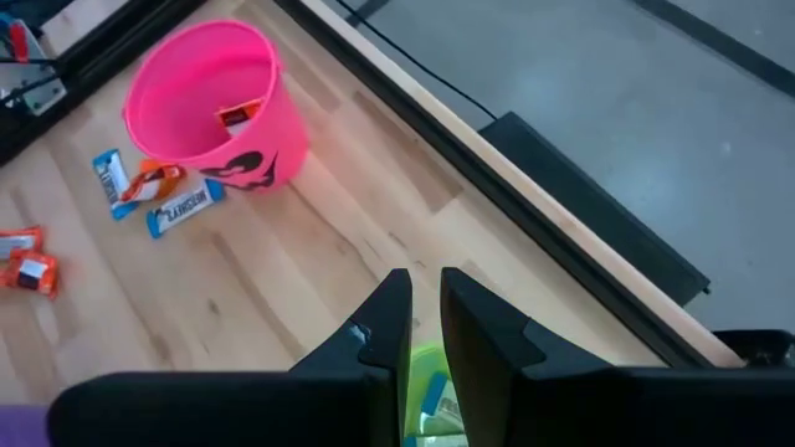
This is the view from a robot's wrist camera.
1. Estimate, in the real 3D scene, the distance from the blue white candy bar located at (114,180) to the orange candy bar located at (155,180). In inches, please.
The distance is about 3.0 inches.
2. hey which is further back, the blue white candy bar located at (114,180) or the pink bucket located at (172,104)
The blue white candy bar is deeper.
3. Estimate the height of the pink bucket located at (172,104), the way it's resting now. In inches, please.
It stands 4.4 inches high.
